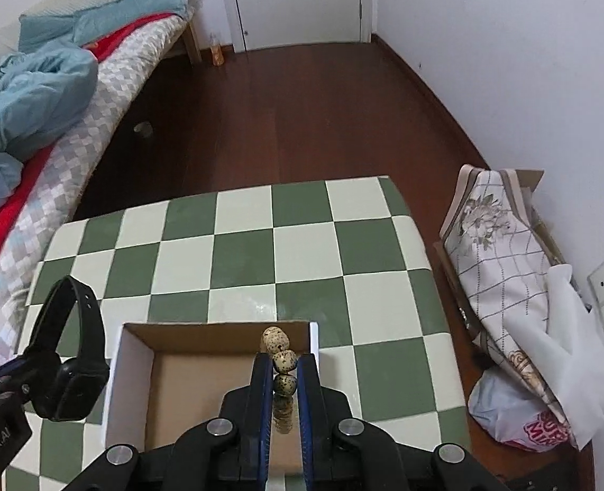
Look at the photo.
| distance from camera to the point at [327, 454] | 2.6 in. |
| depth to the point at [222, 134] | 52.6 in. |
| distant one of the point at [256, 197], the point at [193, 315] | The point at [256, 197]. |
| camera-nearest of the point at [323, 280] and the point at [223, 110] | The point at [323, 280]. |
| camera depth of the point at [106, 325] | 13.4 in. |
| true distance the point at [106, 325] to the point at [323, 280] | 10.7 in. |
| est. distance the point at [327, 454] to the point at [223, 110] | 63.7 in. |
